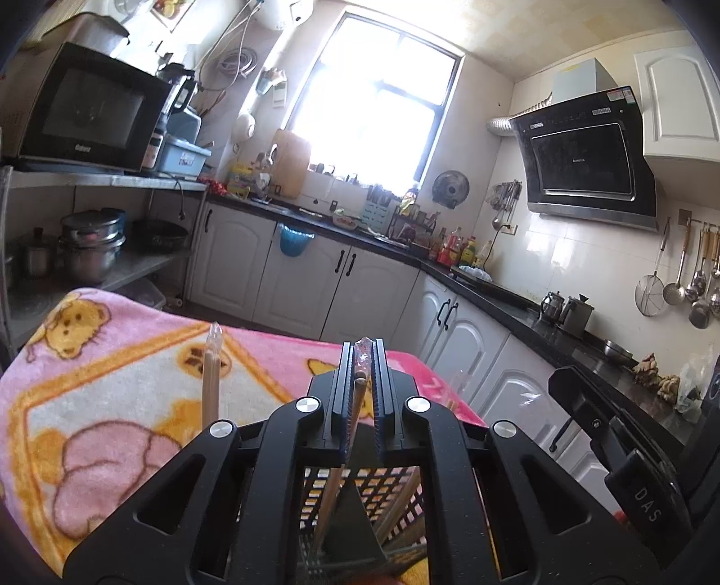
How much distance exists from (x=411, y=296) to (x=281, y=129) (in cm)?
143.4

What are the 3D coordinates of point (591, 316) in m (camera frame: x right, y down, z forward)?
(1.033, 0.129, 0.911)

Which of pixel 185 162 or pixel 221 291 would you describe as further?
pixel 221 291

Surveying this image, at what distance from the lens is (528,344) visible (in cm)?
66.4

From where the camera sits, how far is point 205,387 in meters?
0.132

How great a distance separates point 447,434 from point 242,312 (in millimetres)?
1572

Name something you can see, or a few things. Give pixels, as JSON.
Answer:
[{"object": "pink cartoon blanket", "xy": [113, 405]}]

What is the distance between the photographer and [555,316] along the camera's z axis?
0.963 m

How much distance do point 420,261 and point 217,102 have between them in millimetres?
1579

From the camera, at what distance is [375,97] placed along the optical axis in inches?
72.24

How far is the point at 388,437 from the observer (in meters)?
0.070

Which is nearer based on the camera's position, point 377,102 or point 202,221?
point 202,221

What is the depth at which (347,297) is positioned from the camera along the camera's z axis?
4.986ft

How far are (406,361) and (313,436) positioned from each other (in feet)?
1.942

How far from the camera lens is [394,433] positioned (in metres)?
0.071

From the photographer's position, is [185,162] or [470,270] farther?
[470,270]

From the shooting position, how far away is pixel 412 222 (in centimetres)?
192.2

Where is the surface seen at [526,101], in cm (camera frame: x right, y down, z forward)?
(140.4, -156.5, 162.1)
